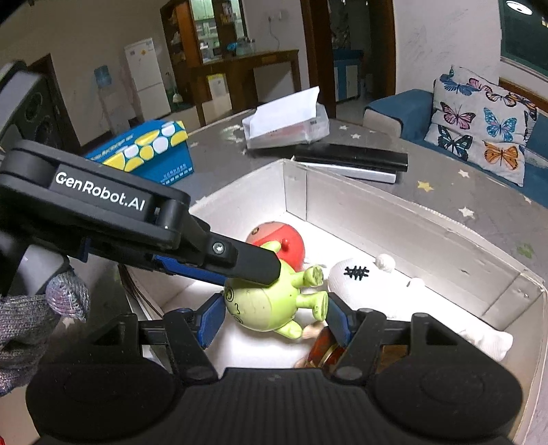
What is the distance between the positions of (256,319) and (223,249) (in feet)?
0.170

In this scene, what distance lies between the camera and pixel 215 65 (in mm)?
1869

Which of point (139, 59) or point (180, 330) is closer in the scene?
point (180, 330)

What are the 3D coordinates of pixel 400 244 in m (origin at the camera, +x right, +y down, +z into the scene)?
(0.110, 0.007, 0.202)

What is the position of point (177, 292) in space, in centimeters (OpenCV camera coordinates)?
(-9.3, 5.3, 22.9)

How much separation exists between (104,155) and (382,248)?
407mm

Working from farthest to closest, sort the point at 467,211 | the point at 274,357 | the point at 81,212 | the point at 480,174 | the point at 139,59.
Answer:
the point at 139,59
the point at 480,174
the point at 467,211
the point at 274,357
the point at 81,212

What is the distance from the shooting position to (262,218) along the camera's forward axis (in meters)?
0.274

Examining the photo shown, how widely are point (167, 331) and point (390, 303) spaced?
0.133 metres

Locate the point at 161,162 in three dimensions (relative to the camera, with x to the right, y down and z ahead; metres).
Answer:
(-0.178, -0.118, 0.362)

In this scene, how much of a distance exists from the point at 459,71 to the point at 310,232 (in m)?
1.617

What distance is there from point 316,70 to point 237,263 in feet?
8.119

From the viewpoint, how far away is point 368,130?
471 mm

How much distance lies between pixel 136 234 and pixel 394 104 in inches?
51.61

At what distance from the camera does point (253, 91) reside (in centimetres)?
261.8

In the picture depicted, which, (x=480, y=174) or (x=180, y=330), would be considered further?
(x=480, y=174)

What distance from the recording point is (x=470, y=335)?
156 mm

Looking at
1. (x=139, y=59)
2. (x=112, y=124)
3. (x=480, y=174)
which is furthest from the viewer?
(x=112, y=124)

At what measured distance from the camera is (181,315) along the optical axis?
91mm

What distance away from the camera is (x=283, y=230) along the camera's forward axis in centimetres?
18.9

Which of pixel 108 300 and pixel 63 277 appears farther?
pixel 108 300

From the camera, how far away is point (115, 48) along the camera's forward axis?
8.807 ft

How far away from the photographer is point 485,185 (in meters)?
0.302
